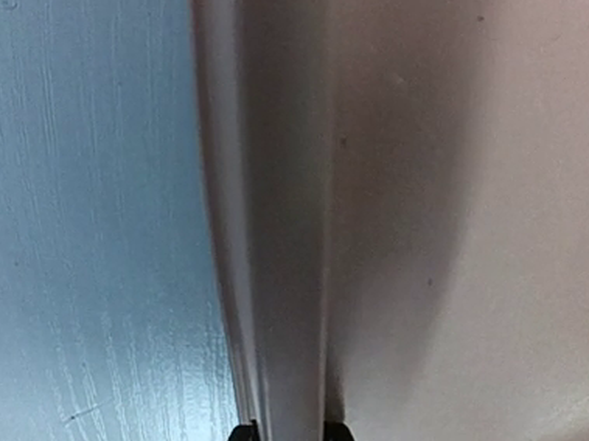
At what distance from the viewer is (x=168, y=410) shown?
4.34 inches

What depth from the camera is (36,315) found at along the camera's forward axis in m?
0.091

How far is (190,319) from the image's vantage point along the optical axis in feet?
0.316

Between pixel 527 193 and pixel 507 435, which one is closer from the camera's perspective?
pixel 527 193

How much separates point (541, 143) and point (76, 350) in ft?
0.308

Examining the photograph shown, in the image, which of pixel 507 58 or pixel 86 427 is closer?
pixel 507 58

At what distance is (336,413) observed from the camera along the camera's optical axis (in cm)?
10.6

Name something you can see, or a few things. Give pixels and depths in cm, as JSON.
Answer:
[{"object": "counter", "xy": [0, 199], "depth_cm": 7.7}]

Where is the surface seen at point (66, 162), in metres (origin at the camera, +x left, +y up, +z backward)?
(0.035, 0.008, -0.076)

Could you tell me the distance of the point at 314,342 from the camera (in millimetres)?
87

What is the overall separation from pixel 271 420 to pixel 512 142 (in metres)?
0.061

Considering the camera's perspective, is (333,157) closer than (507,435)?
Yes

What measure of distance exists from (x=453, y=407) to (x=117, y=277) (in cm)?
7.9

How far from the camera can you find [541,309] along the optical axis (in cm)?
10.2

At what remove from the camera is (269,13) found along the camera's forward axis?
0.065m

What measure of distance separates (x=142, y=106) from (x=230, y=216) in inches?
0.88

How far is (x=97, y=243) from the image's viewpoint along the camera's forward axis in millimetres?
85

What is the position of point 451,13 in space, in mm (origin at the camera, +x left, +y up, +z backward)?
(-22, 29, -69)
